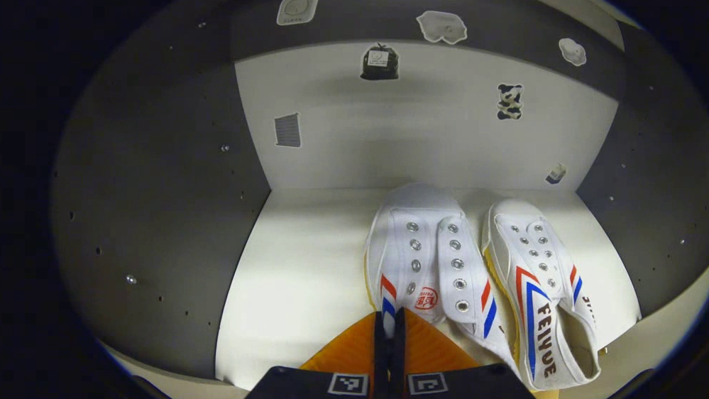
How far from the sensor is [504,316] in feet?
0.46

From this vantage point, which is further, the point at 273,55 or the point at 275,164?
the point at 275,164

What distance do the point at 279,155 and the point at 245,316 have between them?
20.3cm

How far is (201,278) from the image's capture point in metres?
0.16

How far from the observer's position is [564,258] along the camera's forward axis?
130 millimetres

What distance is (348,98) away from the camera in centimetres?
20.7

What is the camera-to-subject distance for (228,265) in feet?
0.66

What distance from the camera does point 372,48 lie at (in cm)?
16.5

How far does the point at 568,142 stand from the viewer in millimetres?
194

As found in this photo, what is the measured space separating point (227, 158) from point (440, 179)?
25.0 cm

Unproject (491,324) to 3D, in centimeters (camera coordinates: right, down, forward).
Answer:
(8.8, 9.4, 10.9)

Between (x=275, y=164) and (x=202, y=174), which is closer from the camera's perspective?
(x=202, y=174)

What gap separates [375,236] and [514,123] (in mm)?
211

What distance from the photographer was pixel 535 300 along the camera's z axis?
0.11m

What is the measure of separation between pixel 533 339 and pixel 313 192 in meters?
0.29

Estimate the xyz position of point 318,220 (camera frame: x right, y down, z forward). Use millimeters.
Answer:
(-41, 26, 253)

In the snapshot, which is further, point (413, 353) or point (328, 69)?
point (328, 69)

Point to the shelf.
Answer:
(296,263)
